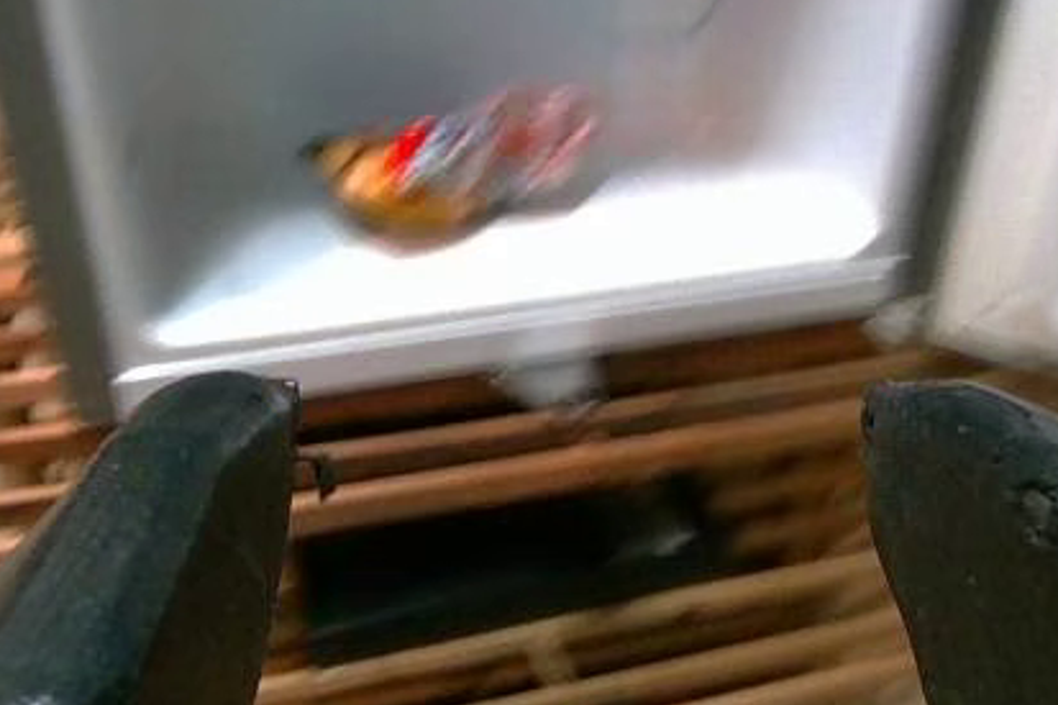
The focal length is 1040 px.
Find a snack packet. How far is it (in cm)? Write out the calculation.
Location: (449, 157)
Endpoints: (336, 201), (596, 134)
Span in the image = sqrt((596 - 336)^2 + (201 - 134)^2) = 268 px
True span: about 13.4 cm
Distance from the camera = focal length * true span / span in the image = 1040 * 13.4 / 268 = 52.0 cm
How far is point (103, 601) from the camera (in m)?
0.061
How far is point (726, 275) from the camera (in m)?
0.469
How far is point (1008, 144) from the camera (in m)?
0.407
